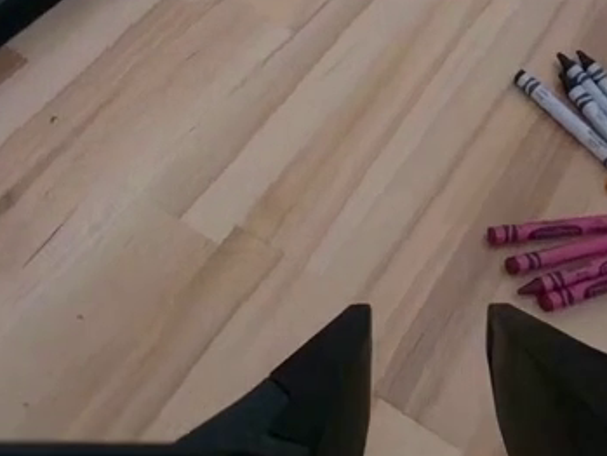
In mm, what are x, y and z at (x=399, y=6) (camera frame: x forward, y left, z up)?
(329, -57, 131)

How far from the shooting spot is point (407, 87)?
30.4 centimetres

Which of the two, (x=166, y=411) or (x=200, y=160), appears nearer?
(x=166, y=411)

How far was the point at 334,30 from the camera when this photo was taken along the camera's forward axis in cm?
32.0

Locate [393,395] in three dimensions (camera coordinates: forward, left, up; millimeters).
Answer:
(235, -39, -71)

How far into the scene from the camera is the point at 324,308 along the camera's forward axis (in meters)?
0.252

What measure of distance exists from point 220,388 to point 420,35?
220 millimetres

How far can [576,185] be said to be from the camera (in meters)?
0.280

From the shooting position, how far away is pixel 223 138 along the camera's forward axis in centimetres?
28.8

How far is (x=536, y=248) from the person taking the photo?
264 millimetres

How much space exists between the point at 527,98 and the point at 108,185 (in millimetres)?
222

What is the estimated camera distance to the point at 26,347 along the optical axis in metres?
0.245

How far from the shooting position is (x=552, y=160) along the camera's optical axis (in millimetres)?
286

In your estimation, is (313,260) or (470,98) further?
(470,98)

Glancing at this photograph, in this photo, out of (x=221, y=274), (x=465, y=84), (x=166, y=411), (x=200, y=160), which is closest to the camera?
(x=166, y=411)

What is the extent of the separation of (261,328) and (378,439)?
68 millimetres

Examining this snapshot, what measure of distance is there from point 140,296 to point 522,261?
6.78 inches

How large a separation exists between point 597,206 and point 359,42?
158mm

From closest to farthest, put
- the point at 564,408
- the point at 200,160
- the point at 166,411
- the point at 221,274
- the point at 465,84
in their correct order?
the point at 564,408, the point at 166,411, the point at 221,274, the point at 200,160, the point at 465,84

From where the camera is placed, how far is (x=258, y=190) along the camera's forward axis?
0.906 ft

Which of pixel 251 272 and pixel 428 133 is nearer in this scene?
pixel 251 272

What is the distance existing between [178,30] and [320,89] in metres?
0.084

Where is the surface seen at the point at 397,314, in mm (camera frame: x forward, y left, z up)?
(251, -43, -39)
